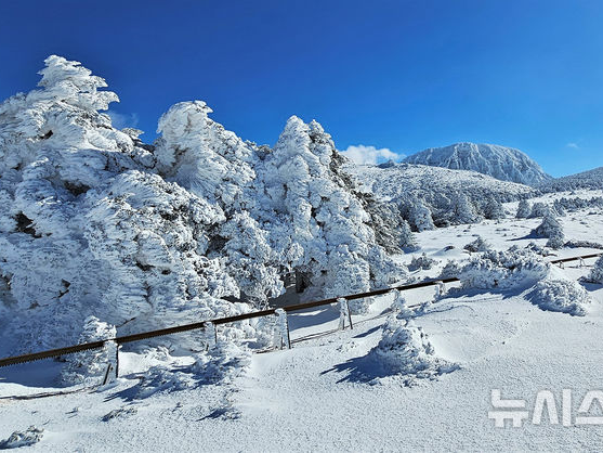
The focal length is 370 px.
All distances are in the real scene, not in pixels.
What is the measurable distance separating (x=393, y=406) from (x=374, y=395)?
36cm

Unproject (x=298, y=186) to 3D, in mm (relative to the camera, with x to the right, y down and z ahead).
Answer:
(-131, -1441, 13490)

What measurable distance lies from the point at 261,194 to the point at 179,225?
3.62m

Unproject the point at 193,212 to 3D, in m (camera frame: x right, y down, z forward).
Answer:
(-3.29, -0.41, 11.12)

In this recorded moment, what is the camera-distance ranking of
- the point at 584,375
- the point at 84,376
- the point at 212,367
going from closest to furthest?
1. the point at 584,375
2. the point at 212,367
3. the point at 84,376

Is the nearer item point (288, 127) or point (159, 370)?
point (159, 370)

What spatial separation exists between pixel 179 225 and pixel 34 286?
4490mm

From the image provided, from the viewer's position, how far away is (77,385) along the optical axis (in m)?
7.28

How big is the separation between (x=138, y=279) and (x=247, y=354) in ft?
15.9

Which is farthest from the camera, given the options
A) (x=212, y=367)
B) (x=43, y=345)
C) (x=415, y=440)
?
(x=43, y=345)

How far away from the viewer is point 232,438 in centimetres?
397

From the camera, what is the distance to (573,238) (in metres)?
31.0

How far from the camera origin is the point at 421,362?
5010 millimetres

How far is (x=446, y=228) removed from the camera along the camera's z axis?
47.9 metres

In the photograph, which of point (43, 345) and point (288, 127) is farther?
point (288, 127)

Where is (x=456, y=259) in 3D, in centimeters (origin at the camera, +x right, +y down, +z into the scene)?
(1028, 219, 2514)

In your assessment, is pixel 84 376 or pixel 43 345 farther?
pixel 43 345

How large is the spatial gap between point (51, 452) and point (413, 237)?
33.7 meters

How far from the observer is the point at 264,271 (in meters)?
11.7

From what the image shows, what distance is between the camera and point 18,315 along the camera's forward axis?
10330mm

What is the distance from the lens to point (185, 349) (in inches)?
385

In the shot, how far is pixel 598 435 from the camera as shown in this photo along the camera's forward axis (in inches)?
130

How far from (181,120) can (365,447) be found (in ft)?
36.6
